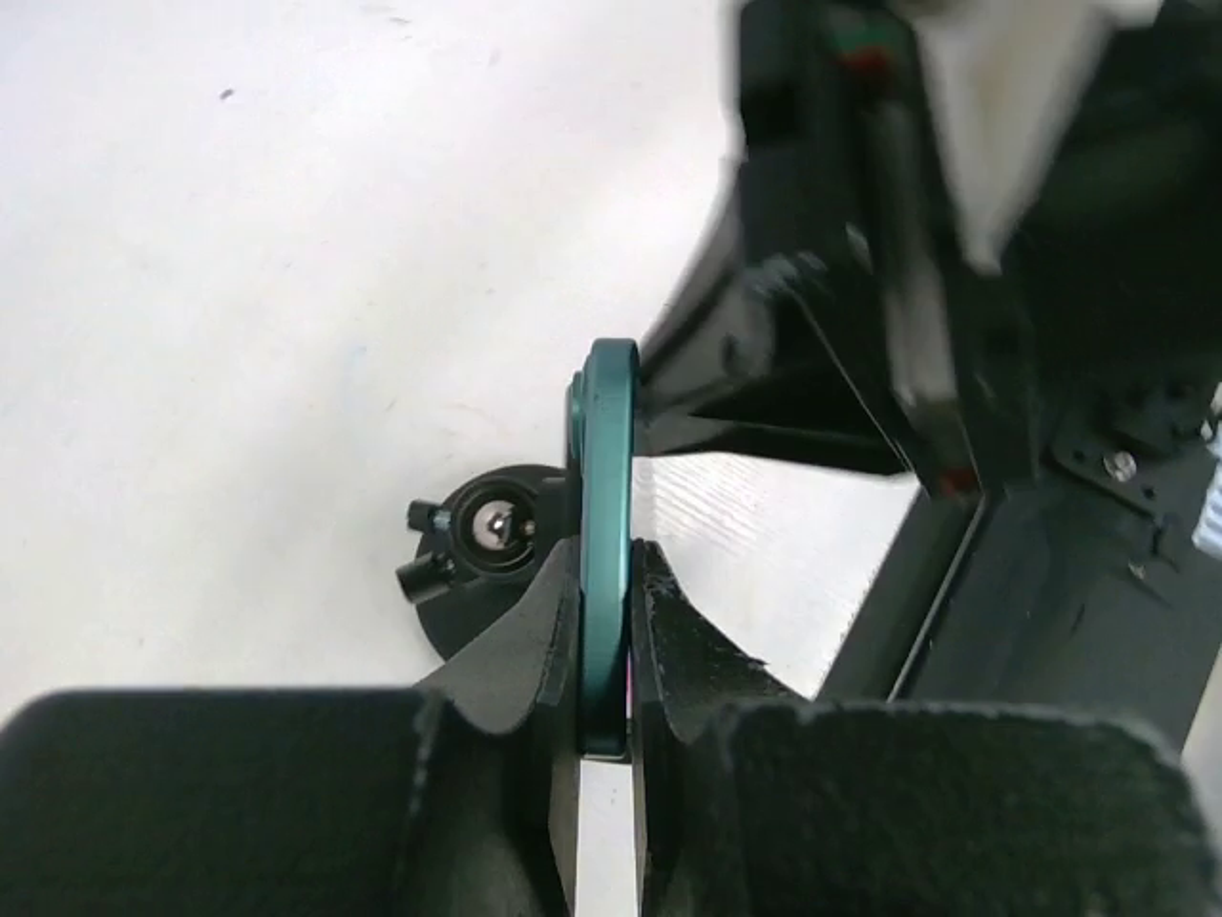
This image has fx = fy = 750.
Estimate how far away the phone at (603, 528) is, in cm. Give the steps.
Physical size: about 6.8 cm
Endpoints: (603, 341), (603, 759)
Size in pixels = 759 - 341 = 418 px
Distance from the camera = focal length * physical size / size in pixels = 750 * 6.8 / 418 = 12.2 cm
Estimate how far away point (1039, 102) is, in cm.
9.3
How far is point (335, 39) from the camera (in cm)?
44.9
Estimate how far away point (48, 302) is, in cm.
41.2
